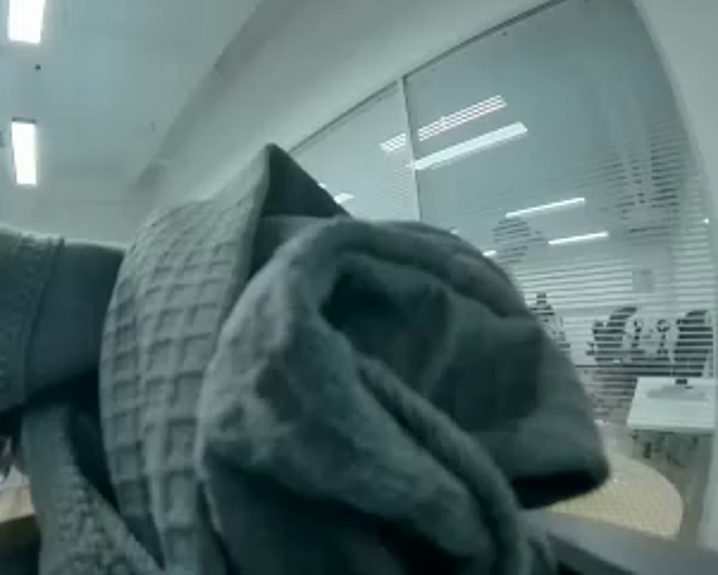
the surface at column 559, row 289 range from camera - 1255 millimeters.
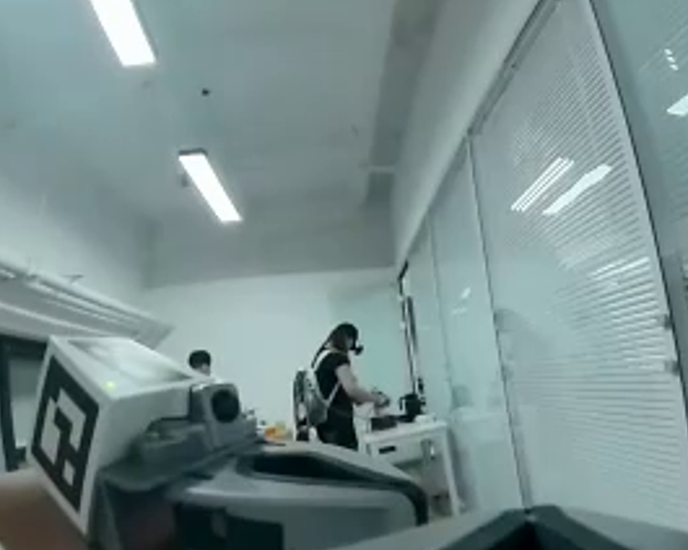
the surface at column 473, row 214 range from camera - 1918 millimeters.
